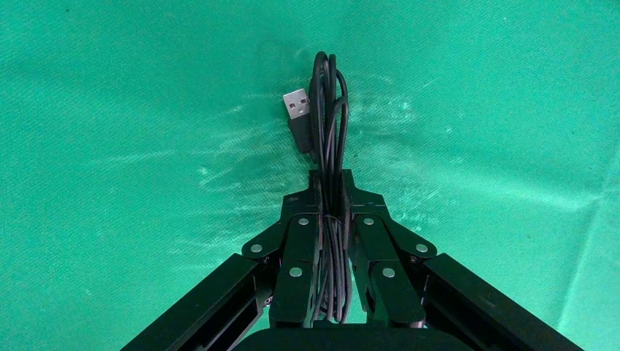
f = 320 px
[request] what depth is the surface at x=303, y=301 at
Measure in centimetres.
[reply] Looks like 8 cm.
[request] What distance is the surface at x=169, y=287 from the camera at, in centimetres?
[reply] Approximately 17 cm.
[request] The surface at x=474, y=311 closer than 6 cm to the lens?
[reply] No
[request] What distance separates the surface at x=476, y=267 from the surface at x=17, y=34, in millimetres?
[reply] It's about 271 mm.
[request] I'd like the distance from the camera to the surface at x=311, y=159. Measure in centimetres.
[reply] 17 cm or so.
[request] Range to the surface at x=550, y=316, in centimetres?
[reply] 21 cm or so.
